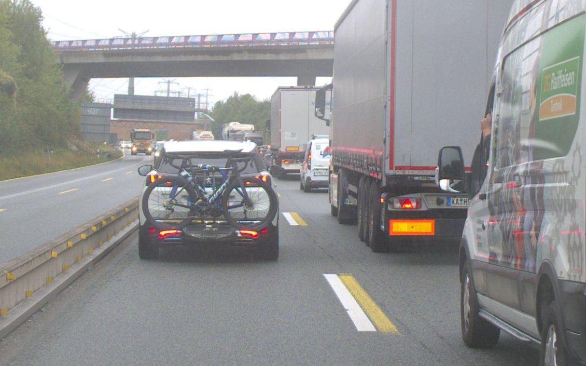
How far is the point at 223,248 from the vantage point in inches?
800

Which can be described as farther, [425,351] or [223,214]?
[223,214]

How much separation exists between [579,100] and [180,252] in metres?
11.9

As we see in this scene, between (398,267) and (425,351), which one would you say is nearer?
(425,351)

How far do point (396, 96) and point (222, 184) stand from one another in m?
2.44

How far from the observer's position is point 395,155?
20824 mm

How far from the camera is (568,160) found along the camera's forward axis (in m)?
8.35

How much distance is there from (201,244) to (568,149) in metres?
11.7

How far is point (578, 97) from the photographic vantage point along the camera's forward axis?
8.50 metres

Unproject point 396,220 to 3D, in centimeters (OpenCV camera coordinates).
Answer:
(127, 45, 2028)

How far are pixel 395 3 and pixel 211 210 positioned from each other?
11.4 ft

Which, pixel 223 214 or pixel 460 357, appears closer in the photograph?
pixel 460 357

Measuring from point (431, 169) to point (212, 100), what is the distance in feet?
9.44

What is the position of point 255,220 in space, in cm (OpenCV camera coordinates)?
(-47, 46, 2064)

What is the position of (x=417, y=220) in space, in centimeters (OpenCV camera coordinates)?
(157, 47, 2088)

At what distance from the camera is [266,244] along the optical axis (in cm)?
2003

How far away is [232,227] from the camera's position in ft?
65.8

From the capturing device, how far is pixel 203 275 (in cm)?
1926

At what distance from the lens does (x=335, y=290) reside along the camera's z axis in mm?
17465

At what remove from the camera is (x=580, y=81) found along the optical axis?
8384 mm

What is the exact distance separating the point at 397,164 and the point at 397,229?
32.0 inches
